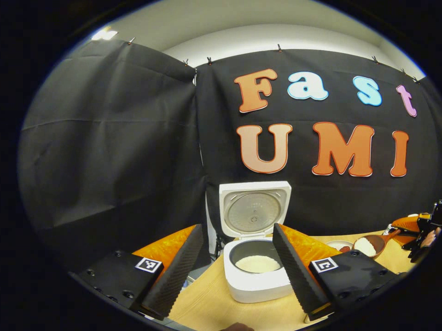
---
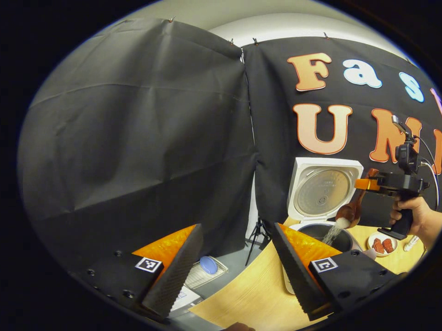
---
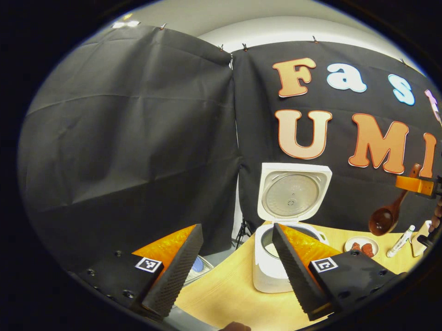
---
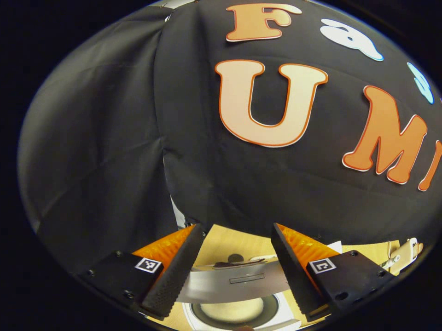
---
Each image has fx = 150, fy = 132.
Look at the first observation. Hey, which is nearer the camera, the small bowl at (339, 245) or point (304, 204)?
the small bowl at (339, 245)

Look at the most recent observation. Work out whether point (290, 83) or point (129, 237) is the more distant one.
point (129, 237)

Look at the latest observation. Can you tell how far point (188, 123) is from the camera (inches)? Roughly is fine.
22 inches

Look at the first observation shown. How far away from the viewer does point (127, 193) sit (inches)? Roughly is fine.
21 inches

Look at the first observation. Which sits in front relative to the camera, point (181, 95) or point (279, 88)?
point (279, 88)

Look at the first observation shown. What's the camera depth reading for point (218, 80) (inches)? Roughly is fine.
36 inches

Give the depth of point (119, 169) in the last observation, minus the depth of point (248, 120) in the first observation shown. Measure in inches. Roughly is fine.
-14 inches

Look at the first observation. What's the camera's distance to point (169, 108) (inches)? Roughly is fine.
31 inches

